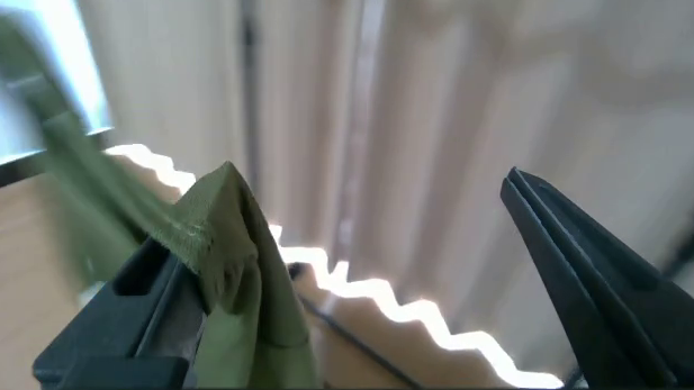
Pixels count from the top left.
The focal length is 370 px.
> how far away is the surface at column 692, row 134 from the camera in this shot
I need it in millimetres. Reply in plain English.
Roughly 567 mm from the viewpoint.
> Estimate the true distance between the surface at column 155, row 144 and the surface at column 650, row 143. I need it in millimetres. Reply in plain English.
approx 1503 mm
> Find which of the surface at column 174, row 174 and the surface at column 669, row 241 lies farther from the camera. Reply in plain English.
I think the surface at column 174, row 174.
